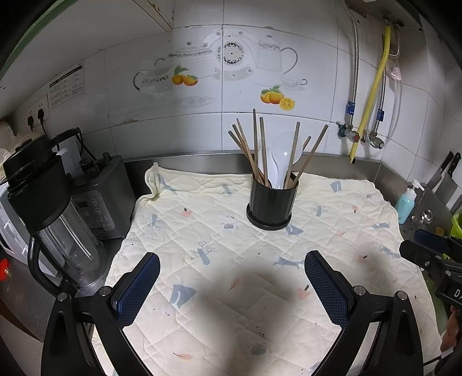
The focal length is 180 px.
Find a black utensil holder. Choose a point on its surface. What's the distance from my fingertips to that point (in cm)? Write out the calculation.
Where the fingertips would meet: at (231, 247), depth ≈ 13.1 cm
Black utensil holder: at (270, 206), depth ≈ 36.5 cm
Ahead = object depth - fingertip depth = 36.5 - 13.1 = 23.4 cm
Right of the fingertips ≈ 8.1 cm
Down from the fingertips ≈ -2.2 cm
Total distance = √(ahead² + right² + down²) = √(23.4² + 8.1² + (-2.2)²) = 24.9 cm
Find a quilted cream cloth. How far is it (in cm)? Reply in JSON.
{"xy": [231, 303], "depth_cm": 26.1}
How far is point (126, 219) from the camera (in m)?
0.37
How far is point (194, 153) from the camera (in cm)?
46.9
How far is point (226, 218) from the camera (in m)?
0.43
